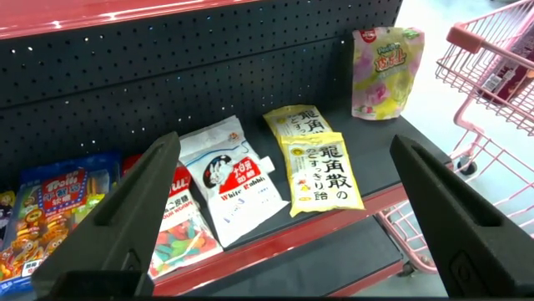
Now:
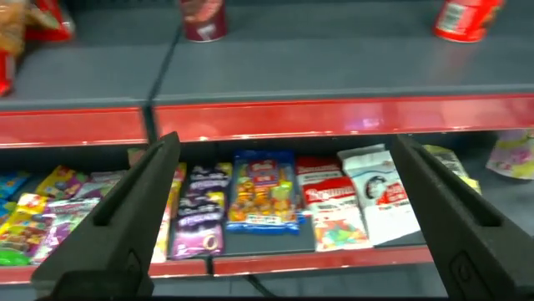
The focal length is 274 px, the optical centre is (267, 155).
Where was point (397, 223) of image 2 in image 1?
[252, 209]
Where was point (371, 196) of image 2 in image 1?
[212, 183]
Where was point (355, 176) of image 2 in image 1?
[192, 162]
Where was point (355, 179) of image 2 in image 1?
[191, 166]
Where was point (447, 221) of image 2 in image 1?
on the gripper
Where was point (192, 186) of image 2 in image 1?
out of view
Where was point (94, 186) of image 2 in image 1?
out of view
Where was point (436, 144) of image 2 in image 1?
[299, 102]
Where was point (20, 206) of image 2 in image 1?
out of view
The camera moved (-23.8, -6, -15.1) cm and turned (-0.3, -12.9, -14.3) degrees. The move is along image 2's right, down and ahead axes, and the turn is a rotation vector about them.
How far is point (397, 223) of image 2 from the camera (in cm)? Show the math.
Same point in image 1: (252, 209)
Lens distortion: small
Without the rotation = (252, 209) rotated by (0.3, 12.9, 14.3) degrees = (301, 210)
Shift in x = 301 - 397 = -96 px
Pixels from centre = 301 - 267 = 34 px
Depth = (focal length · move right - pixels from centre · move ahead) / shift = (274 · (-23.8) - 34 · (-15.1)) / (-96) = (-6521.2 - (-513.4)) / (-96) = -6007.8 / (-96) = 62.6 cm
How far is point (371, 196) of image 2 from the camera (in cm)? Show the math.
Same point in image 1: (212, 183)
Lens distortion: small
Without the rotation = (212, 183) rotated by (0.3, 12.9, 14.3) degrees = (269, 174)
Shift in x = 269 - 371 = -102 px
Pixels from centre = 269 - 267 = 2 px
Depth = (focal length · move right - pixels from centre · move ahead) / shift = (274 · (-23.8) - 2 · (-15.1)) / (-102) = (-6521.2 - (-30.2)) / (-102) = -6491 / (-102) = 63.6 cm
